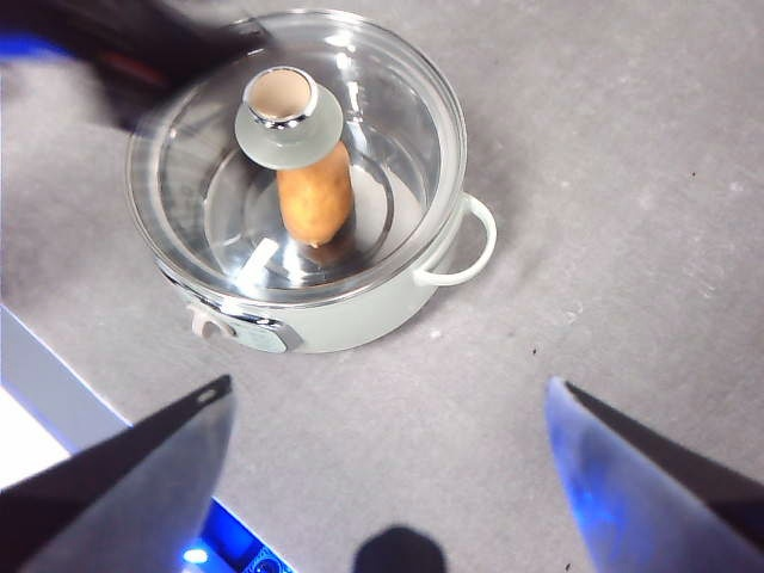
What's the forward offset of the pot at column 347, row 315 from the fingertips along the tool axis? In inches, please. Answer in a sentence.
Counting only the direction the gripper points, the pot at column 347, row 315 is ahead of the jaw tips by 8.9 inches.
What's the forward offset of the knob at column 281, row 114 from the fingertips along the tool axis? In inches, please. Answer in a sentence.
Counting only the direction the gripper points, the knob at column 281, row 114 is ahead of the jaw tips by 8.9 inches.
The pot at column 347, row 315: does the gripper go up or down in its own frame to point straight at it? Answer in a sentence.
To aim directly at the pot at column 347, row 315, the end effector must shift, in its own frame, down.
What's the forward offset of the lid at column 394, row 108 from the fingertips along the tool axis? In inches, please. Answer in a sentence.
Counting only the direction the gripper points, the lid at column 394, row 108 is ahead of the jaw tips by 13.2 inches.
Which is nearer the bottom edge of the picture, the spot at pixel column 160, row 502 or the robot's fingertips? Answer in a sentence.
The spot at pixel column 160, row 502 is nearer the bottom of the picture than the robot's fingertips.
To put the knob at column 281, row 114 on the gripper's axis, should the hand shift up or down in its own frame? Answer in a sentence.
In the gripper's own frame, pointing straight at the knob at column 281, row 114 requires the gripper to move up.
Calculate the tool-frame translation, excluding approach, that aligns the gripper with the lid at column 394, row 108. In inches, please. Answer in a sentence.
In the gripper's frame, pointing the fingers straight at the lid at column 394, row 108 calls for a shift of 0.1 inches to the right and 1.9 inches up.
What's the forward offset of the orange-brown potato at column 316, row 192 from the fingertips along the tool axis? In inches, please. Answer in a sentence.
Counting only the direction the gripper points, the orange-brown potato at column 316, row 192 is ahead of the jaw tips by 11.4 inches.
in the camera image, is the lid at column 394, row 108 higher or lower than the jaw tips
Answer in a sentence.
In the camera image, the lid at column 394, row 108 appears higher than the jaw tips.
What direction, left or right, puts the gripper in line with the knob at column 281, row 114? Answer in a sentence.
In this image, the knob at column 281, row 114 sits on the gripper's left.
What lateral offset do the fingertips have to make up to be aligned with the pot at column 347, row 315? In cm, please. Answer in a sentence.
Taken left-right from the claw, the pot at column 347, row 315 is located 3.0 centimeters to the left.
